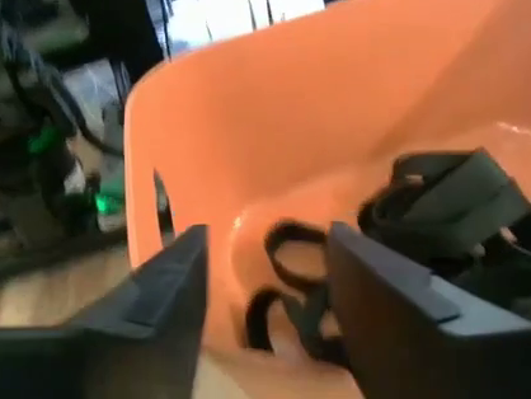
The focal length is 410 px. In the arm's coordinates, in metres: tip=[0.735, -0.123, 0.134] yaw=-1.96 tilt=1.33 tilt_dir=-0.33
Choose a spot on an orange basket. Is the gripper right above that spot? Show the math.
Orange basket: at (470, 60)
Where the gripper would land: below the image
Offset right in the image ≈ 0.134 m
Offset up in the image ≈ 0.180 m
Image right, in the arm's axes = (cos(yaw), sin(yaw)) = (cos(-1.96), sin(-1.96)) = (-0.379, -0.925)
Image up, in the arm's axes = (-sin(yaw), cos(yaw)) = (0.925, -0.379)
Move = offset right × image right + offset up × image up = 0.134 × (-0.379, -0.925) + 0.180 × (0.925, -0.379) = (0.116, -0.192) m
Target = tip + move = (0.735, -0.123) + (0.116, -0.192) = (0.851, -0.315) m
Length of the move = √(0.116² + (-0.192)²) = 0.224 m
Lined up (within 0.02 m)? 0.224 ≥ 0.02, so no
